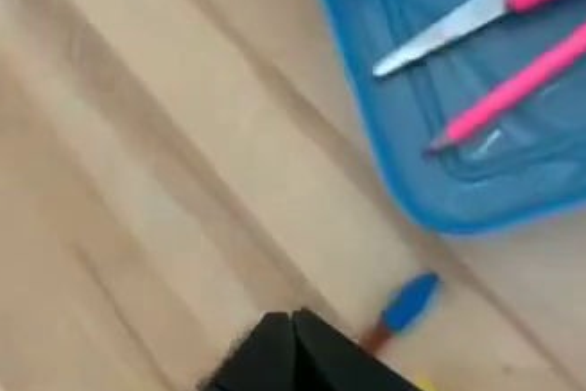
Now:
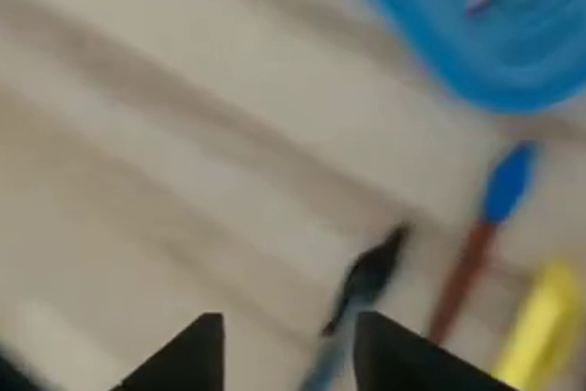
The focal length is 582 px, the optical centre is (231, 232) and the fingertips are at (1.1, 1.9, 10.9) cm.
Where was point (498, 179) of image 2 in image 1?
[402, 297]
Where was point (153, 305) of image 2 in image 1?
[46, 312]
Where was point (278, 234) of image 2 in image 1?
[194, 282]
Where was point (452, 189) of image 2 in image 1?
[360, 292]
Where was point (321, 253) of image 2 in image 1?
[226, 314]
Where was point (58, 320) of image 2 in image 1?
out of view
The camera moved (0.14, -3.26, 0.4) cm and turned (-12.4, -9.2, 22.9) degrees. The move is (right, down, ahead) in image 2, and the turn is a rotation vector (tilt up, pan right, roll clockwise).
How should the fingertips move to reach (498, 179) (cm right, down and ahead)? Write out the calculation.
In image 1: (402, 297)
Lens distortion: small
With the camera's turn undone = (402, 297) rotated by (12.4, 9.2, -22.9) degrees = (497, 77)
Disparity in y = 77 − 179 = -102 px
Pixels from centre = 77 − 232 = -155 px
Depth = (focal length × move down − pixels from centre × move ahead) / disparity = (582 × (-3.26) − (-155) × 0.4) / (-102) = (-1897.32 − (-62)) / (-102) = -1835.32 / (-102) = 18.0 cm
Right of the camera = (x − centre x) × depth / focal length = (498 − 231) × 18.0 / 582 = 8.3 cm
Down from the camera = (y − centre y) × depth / focal length = (179 − 232) × 18.0 / 582 = -1.6 cm
From the fingertips = (right, down, depth) − fingertips = (8.3, -1.6, 18.0) − (1.1, 1.9, 10.9) = (7.2, -3.5, 7.1) cm
Between the fingers? no
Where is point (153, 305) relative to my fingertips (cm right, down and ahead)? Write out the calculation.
In image 1: (46, 312)
Lens distortion: small
With the camera's turn undone = (46, 312) rotated by (12.4, 9.2, -22.9) degrees = (164, 232)
Disparity in y = 232 − 305 = -73 px
Pixels from centre = 232 − 232 = 0 px
Depth = (focal length × move down − pixels from centre × move ahead) / disparity = (582 × (-3.26) − 0 × 0.4) / (-73) = (-1897.32 − 0) / (-73) = -1897.32 / (-73) = 26.0 cm
Right of the camera = (x − centre x) × depth / focal length = (153 − 231) × 26.0 / 582 = -3.5 cm
Down from the camera = (y − centre y) × depth / focal length = (305 − 232) × 26.0 / 582 = 3.3 cm
From the fingertips = (right, down, depth) − fingertips = (-3.5, 3.3, 26.0) − (1.1, 1.9, 10.9) = (-4.6, 1.4, 15.1) cm
Between the fingers? no
